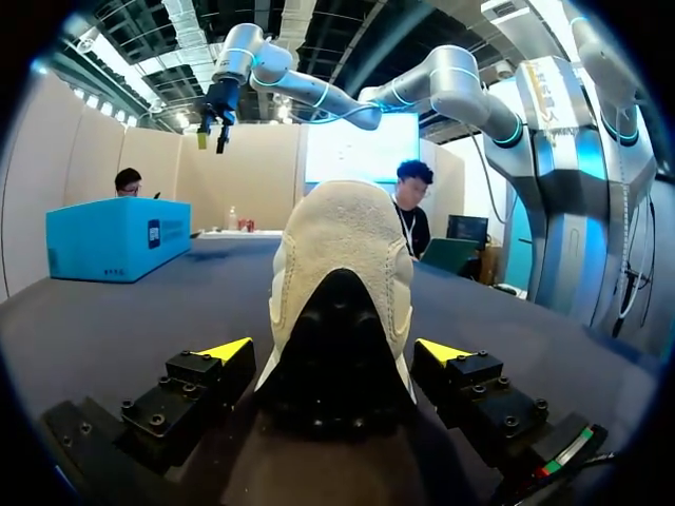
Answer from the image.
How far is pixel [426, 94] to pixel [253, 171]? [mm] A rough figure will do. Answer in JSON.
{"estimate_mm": 2064}
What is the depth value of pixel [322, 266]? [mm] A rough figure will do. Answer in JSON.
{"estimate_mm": 91}
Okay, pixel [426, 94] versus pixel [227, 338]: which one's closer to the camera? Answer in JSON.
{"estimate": "pixel [227, 338]"}
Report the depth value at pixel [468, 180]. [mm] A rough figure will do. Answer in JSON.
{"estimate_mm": 2715}
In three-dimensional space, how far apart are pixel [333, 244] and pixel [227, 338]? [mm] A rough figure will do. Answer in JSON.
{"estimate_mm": 145}
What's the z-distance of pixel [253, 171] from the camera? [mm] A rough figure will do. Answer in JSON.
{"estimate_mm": 2117}
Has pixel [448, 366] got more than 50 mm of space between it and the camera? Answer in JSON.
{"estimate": true}
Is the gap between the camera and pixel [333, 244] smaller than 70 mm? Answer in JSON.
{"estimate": false}
